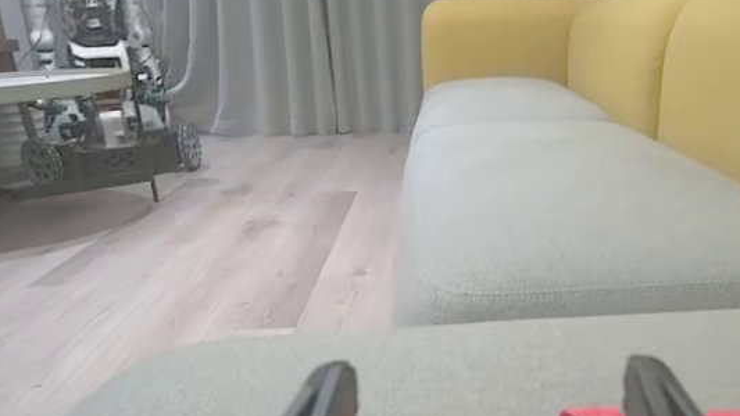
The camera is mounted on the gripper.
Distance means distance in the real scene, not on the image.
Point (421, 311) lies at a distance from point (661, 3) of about 1.3 m.
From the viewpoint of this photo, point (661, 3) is 1.7 m away.
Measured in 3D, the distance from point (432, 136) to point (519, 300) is 0.9 m.
